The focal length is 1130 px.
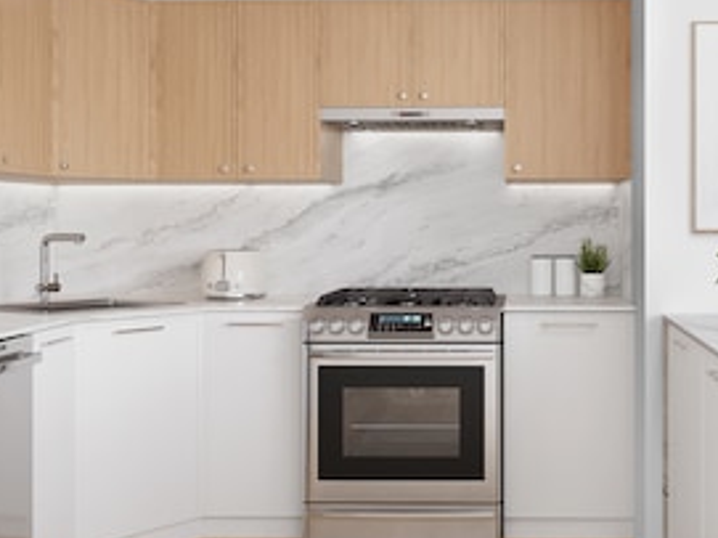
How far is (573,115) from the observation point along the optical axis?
490cm

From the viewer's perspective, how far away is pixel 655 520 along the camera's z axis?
169 inches

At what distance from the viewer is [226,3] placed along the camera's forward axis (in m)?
5.12

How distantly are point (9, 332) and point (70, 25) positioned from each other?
167cm

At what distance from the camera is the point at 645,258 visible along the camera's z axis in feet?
14.4

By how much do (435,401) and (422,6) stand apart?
1.74 meters

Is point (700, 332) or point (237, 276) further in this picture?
point (237, 276)

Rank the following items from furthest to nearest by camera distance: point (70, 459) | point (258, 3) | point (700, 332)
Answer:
point (258, 3) > point (70, 459) > point (700, 332)

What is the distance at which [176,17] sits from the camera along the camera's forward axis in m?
5.16

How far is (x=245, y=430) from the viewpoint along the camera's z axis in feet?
15.9

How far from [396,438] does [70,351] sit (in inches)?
51.5

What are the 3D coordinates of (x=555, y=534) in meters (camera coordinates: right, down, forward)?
(0.82, 1.11, 4.69)

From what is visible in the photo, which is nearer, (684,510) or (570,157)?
(684,510)

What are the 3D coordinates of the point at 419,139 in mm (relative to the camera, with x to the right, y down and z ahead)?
(294, -618, 5377)

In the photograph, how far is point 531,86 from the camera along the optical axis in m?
4.93

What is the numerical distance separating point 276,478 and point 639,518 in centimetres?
151

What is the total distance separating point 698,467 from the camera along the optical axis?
3434 mm

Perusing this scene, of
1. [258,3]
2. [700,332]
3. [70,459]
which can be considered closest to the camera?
[700,332]

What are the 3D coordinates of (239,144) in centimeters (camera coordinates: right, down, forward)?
(-52, -55, 512)

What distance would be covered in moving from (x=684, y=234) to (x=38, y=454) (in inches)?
99.1

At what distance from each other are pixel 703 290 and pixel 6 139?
2.75m

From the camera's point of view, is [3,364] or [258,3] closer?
[3,364]

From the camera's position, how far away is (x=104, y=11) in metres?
5.02
